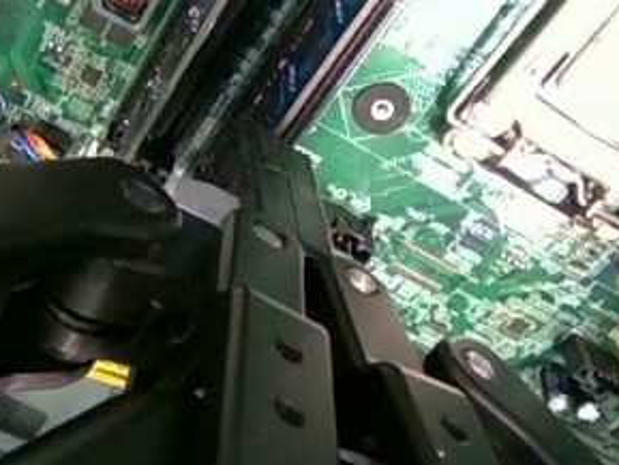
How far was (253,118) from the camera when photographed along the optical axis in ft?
0.549

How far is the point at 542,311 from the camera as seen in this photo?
218 mm

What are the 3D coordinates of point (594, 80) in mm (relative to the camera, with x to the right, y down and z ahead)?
(56, -30, 178)

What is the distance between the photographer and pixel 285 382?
0.087 metres

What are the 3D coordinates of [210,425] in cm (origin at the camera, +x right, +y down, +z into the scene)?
(-0.9, 1.8, 7.8)

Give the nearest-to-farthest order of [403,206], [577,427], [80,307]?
[80,307], [403,206], [577,427]

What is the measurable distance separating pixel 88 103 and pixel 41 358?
0.089 m

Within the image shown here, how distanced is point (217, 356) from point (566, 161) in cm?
12.4

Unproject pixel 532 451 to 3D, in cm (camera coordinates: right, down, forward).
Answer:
(2.8, 2.8, 11.1)

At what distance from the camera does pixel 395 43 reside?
17.7 cm

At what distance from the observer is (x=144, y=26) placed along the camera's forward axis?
0.166 meters

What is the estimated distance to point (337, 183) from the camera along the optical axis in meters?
0.195

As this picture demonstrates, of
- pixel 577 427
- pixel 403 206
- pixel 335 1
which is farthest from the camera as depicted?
pixel 577 427

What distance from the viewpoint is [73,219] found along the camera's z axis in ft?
0.330

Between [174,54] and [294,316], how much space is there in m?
0.075

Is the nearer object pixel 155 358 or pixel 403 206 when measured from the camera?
pixel 155 358

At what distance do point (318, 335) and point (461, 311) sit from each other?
121mm

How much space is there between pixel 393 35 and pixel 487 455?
104 mm

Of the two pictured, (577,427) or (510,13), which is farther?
(577,427)

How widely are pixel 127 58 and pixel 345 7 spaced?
0.046m

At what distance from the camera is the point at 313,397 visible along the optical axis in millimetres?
88

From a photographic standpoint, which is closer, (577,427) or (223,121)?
(223,121)

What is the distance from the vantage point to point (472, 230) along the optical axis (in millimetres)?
203
